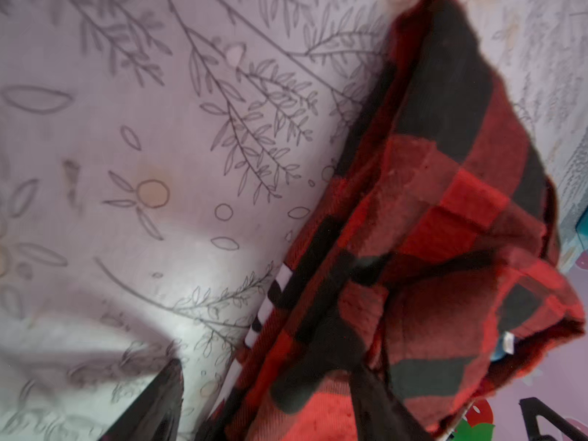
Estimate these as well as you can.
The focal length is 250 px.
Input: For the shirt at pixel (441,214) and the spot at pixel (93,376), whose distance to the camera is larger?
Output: the shirt at pixel (441,214)
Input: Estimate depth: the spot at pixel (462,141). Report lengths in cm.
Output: about 9.2 cm
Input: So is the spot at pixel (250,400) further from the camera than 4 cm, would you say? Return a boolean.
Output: true
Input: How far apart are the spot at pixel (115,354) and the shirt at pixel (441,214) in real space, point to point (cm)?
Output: about 12.8 cm
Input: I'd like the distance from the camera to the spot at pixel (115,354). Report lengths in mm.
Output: about 77 mm
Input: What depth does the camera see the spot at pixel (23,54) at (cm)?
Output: about 4.5 cm
